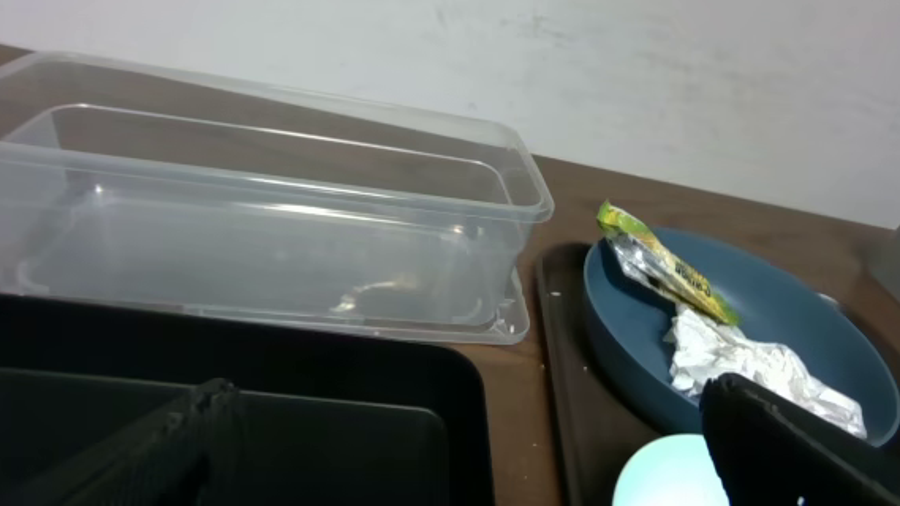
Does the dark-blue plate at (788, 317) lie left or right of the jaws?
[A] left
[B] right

B

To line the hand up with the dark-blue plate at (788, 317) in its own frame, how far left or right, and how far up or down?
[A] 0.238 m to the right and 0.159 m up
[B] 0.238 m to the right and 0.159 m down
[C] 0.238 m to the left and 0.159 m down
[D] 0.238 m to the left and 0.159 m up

B

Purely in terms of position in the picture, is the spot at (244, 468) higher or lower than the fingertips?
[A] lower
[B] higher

A

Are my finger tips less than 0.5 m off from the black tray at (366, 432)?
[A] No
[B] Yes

B

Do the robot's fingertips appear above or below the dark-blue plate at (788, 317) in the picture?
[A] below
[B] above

A

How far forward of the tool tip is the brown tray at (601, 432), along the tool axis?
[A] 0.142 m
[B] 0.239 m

A

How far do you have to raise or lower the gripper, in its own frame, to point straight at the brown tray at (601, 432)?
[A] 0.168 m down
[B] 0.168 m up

A

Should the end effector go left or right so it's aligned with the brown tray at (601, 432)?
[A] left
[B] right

B

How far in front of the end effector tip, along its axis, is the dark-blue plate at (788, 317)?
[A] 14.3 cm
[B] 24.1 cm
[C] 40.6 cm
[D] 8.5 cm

B

